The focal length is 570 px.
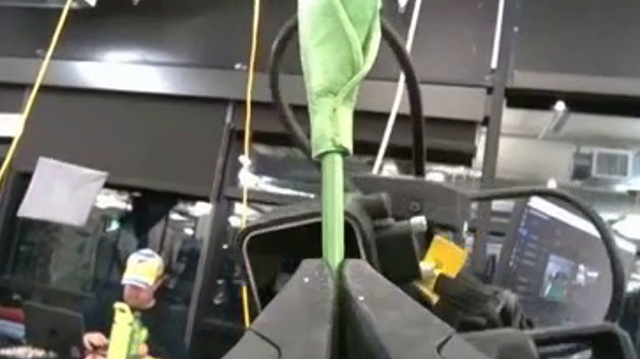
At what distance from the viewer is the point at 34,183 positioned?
3148 mm

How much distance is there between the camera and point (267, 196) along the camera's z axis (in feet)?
11.501

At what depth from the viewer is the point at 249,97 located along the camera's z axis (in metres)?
3.397

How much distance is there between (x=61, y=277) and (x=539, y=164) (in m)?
2.969

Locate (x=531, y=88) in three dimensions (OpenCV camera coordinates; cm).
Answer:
(115.0, -49.6, 319.6)

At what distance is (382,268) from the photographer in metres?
0.198

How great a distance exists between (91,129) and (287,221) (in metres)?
3.651

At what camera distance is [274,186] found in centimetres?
350.7

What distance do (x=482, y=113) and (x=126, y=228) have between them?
7.316 feet

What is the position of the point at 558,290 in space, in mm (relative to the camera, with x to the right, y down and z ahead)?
(422, 200, 1038)

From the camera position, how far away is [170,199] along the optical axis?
11.602 feet

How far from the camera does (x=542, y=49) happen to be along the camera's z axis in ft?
10.605

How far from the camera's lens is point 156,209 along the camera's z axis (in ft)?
11.571

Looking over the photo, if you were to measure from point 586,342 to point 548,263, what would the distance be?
88.1 centimetres

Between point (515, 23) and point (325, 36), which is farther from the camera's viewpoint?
point (515, 23)

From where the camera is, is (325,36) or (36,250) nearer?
(325,36)

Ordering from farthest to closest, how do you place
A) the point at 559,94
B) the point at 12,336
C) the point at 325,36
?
the point at 559,94, the point at 12,336, the point at 325,36
